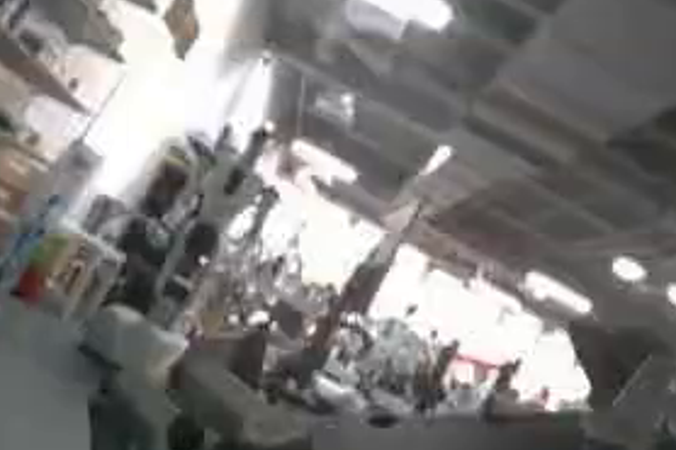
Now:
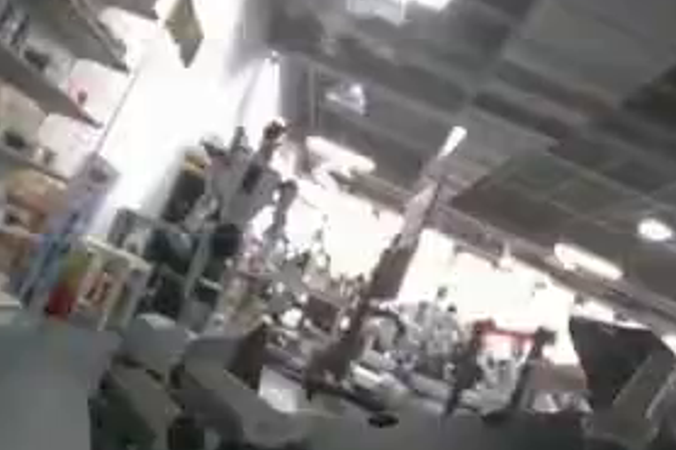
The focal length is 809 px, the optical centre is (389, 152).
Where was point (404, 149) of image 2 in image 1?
[388, 163]
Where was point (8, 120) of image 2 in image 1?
out of view
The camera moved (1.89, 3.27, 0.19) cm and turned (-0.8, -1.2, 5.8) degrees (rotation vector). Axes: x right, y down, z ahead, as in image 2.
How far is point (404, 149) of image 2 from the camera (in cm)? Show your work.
Same point in image 1: (388, 163)
Lens distortion: small
Corrected for the turn = (388, 163) rotated by (0.8, 1.2, -5.8) degrees = (405, 151)
Shift in y = 151 - 149 = 2 px, too small to triangulate
Estimated depth ≈ 1057.7 cm
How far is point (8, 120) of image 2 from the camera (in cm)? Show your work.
Same point in image 1: out of view, so can't triangulate
Estimated depth ≈ 376.4 cm
